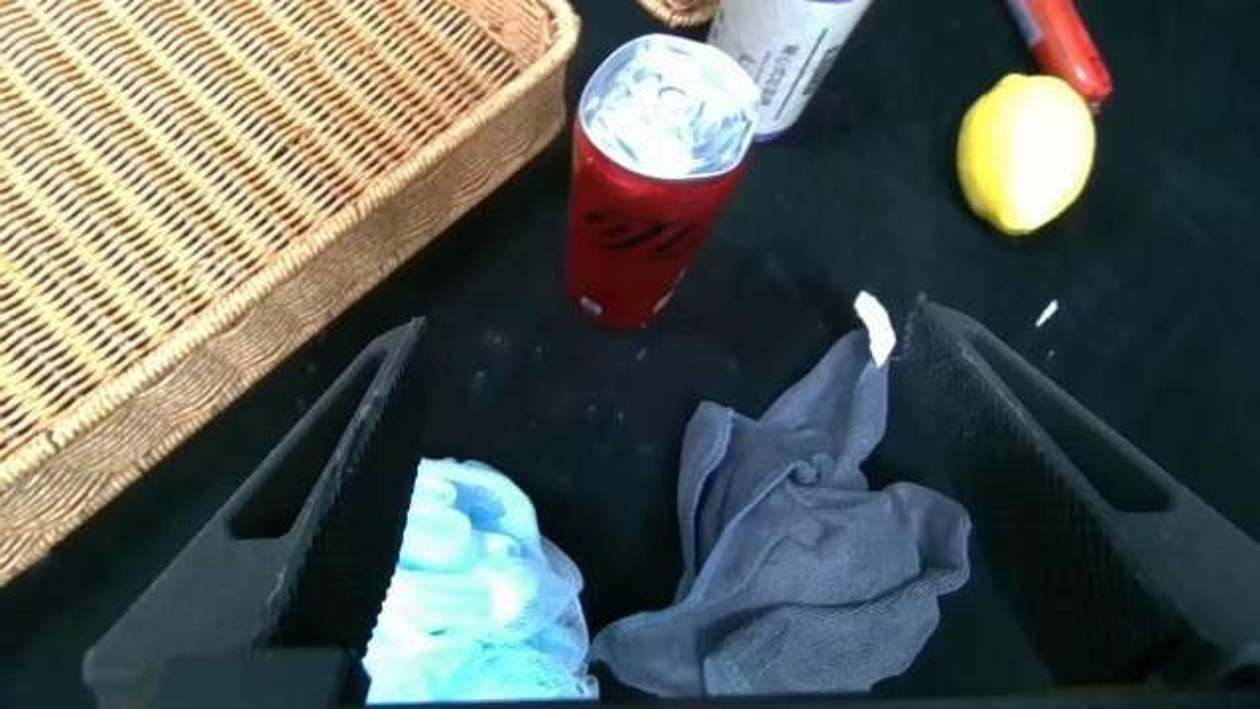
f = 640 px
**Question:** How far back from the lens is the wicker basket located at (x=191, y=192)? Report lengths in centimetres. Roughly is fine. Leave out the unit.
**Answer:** 31

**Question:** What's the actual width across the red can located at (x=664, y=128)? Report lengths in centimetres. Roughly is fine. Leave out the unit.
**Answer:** 5

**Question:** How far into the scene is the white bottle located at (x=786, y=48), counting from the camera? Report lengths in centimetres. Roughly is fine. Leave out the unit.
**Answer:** 29

